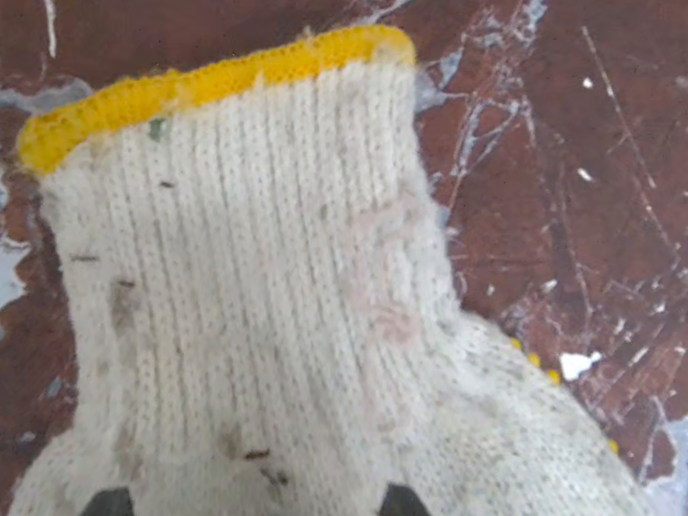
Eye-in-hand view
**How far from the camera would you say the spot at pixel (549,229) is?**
Approximately 13.8 centimetres.

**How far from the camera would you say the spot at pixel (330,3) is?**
Approximately 12.9 centimetres.

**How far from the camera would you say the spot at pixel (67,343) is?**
Approximately 11.7 centimetres.

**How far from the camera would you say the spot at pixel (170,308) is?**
Approximately 11.0 centimetres.

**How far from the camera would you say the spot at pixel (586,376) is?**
Approximately 13.8 centimetres.

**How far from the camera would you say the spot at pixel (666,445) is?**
Approximately 14.2 centimetres.

